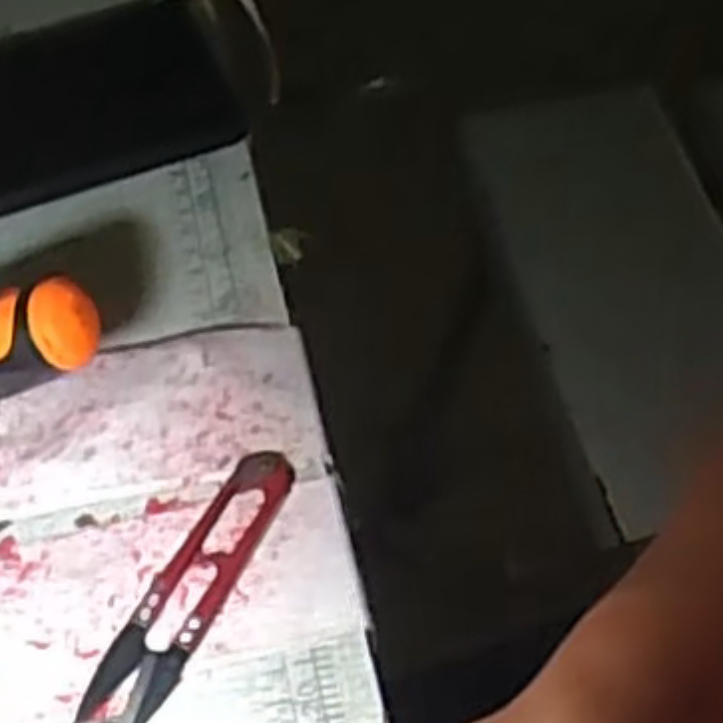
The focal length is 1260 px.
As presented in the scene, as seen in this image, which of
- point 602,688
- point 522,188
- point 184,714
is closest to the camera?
point 602,688

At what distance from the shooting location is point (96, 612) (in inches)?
15.52

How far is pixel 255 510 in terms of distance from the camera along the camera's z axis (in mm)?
420

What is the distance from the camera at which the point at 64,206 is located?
1.598 ft

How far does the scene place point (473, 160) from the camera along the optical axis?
829 millimetres

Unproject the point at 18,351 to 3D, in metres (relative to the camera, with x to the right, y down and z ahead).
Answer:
(-0.103, -0.003, 0.380)

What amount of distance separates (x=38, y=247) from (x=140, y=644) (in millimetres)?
163

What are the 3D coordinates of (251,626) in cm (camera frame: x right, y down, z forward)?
(-3.4, 8.3, 39.8)

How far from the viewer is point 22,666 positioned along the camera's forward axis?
0.38m

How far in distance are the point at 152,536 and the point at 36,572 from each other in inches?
1.49

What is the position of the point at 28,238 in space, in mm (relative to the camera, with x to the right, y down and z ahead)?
(-126, -47, 478)

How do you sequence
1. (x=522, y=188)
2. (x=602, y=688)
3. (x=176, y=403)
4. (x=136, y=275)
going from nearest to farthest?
1. (x=602, y=688)
2. (x=176, y=403)
3. (x=136, y=275)
4. (x=522, y=188)

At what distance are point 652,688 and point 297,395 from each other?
185 millimetres

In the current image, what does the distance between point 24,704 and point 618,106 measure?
23.89 inches

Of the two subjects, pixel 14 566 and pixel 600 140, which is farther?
pixel 600 140

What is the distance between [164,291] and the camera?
471mm

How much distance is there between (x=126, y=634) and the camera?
392 millimetres

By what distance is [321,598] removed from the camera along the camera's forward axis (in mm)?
405

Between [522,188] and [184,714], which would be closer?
[184,714]

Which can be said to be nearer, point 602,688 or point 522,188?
point 602,688

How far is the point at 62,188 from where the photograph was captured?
0.49m

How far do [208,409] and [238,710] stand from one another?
0.336 ft

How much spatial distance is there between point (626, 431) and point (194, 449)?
14.14 inches
